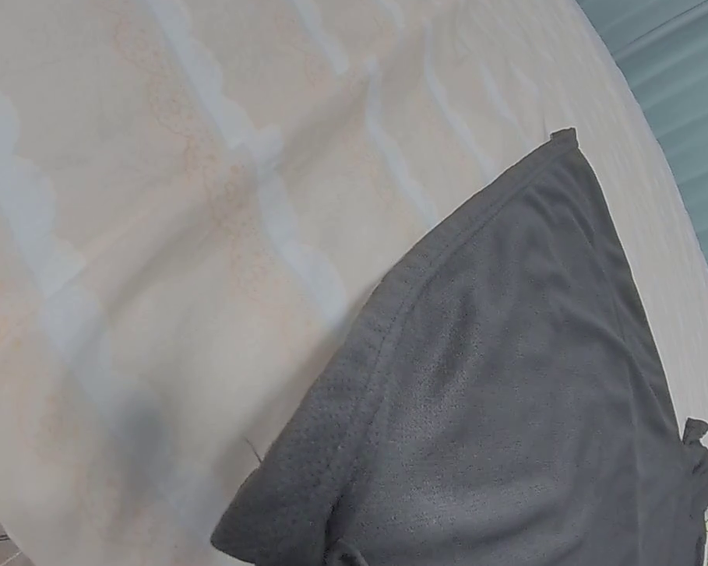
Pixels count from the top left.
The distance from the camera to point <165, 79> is 128 millimeters.
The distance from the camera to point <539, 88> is 362 millimeters.
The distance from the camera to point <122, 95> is 117 millimeters.
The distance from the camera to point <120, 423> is 90 millimeters.
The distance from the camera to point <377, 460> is 124 millimeters.
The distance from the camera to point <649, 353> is 306 millimeters.
